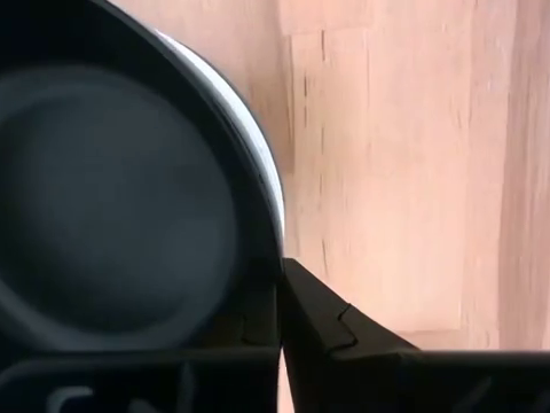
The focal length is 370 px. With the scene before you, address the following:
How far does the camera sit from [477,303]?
0.23 metres

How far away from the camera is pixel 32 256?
14.8 centimetres

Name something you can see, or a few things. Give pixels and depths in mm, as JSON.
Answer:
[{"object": "black bowl", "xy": [89, 207], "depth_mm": 143}]

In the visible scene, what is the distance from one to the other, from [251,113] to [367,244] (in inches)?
4.04

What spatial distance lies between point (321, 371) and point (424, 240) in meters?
0.18

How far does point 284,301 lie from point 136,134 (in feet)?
0.29

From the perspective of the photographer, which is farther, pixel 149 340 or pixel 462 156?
pixel 462 156

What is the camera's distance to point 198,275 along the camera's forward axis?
14.7 cm

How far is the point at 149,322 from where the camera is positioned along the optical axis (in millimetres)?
151

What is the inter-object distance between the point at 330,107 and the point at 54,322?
0.17 meters

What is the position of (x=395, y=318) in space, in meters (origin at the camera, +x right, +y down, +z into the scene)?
(0.075, 0.070, 0.237)

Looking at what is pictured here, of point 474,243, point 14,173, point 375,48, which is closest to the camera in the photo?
point 14,173

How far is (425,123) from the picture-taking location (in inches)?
8.16

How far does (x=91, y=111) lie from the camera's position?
13.5 cm

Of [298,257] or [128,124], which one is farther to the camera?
[298,257]

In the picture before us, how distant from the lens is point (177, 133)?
13.5cm

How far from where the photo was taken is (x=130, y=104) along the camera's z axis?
0.439 feet

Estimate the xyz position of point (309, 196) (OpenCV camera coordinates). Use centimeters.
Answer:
(2.0, -0.6, 22.0)
